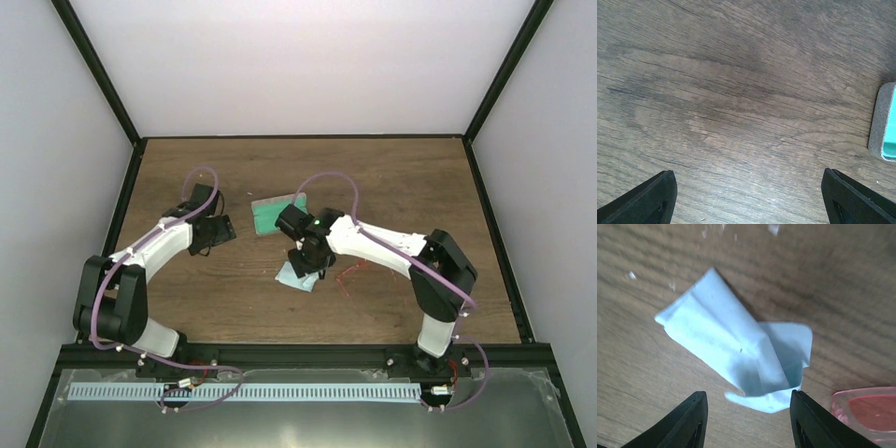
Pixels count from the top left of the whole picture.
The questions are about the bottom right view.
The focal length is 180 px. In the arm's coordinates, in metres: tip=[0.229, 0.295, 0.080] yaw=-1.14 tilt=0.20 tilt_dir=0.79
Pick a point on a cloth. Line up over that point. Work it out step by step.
Cloth: pixel (737, 350)
Spot straight below the gripper: (753, 358)
Gap right in the picture: about -0.015 m
Gap up in the picture: about 0.006 m
Picture right, in the arm's axes = (cos(yaw), sin(yaw)) = (cos(-1.14), sin(-1.14)) = (0.418, -0.909)
Picture up, in the arm's axes = (-sin(yaw), cos(yaw)) = (0.909, 0.418)
Move = gap right * picture right + gap up * picture up = -0.015 * (0.418, -0.909) + 0.006 * (0.909, 0.418) = (-0.001, 0.016) m
New position = tip + move = (0.229, 0.295) + (-0.001, 0.016) = (0.228, 0.311) m
Length of the move = sqrt((-0.001)^2 + 0.016^2) = 0.016 m
Already lined up (within 0.02 m)? 0.016 < 0.02, so yes
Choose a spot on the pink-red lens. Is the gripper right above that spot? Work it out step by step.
Pink-red lens: pixel (863, 411)
Spot straight below the gripper: (753, 358)
Gap right in the picture: about 0.102 m
Gap up in the picture: about -0.053 m
Picture right, in the arm's axes = (cos(yaw), sin(yaw)) = (cos(-1.14), sin(-1.14)) = (0.418, -0.909)
Picture up, in the arm's axes = (-sin(yaw), cos(yaw)) = (0.909, 0.418)
Move = gap right * picture right + gap up * picture up = 0.102 * (0.418, -0.909) + (-0.053) * (0.909, 0.418) = (-0.006, -0.115) m
New position = tip + move = (0.229, 0.295) + (-0.006, -0.115) = (0.223, 0.180) m
Length of the move = sqrt((-0.006)^2 + (-0.115)^2) = 0.115 m
Lined up (within 0.02 m)? 0.115 >= 0.02, so no
